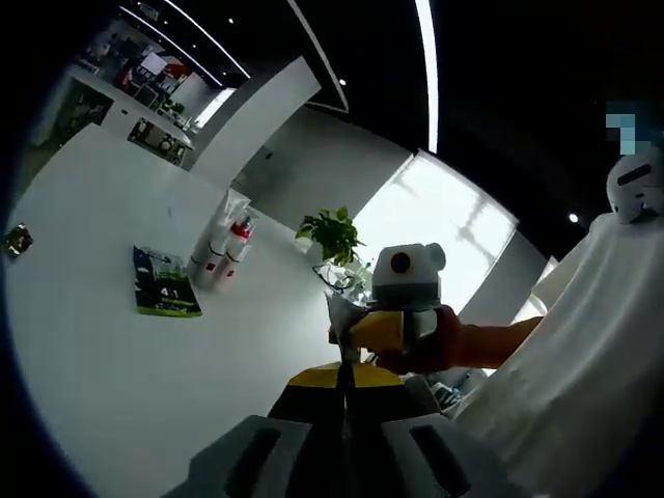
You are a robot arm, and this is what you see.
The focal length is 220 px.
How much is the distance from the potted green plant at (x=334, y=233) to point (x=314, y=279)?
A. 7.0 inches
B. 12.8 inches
B.
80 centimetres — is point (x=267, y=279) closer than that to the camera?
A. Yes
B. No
A.
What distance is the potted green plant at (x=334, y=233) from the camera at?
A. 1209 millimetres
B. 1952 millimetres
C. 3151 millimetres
A.
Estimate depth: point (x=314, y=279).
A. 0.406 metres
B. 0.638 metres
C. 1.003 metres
C.
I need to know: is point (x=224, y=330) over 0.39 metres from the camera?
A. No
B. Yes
A.
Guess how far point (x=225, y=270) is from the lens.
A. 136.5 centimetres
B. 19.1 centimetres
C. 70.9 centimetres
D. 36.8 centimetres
D.
